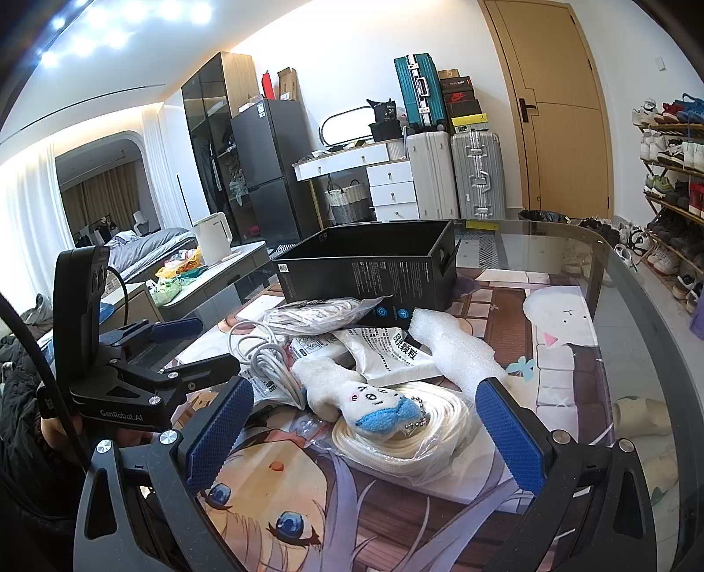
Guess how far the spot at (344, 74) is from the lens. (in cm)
Maybe 177.7 cm.
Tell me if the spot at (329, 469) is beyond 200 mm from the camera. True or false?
False
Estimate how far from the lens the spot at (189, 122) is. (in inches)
I'd say 81.4 in.
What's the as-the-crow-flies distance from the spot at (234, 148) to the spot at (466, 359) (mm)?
Approximately 2934 mm.
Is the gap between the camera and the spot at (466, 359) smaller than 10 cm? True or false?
False
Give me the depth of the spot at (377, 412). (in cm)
Estimated at 12.4 cm.
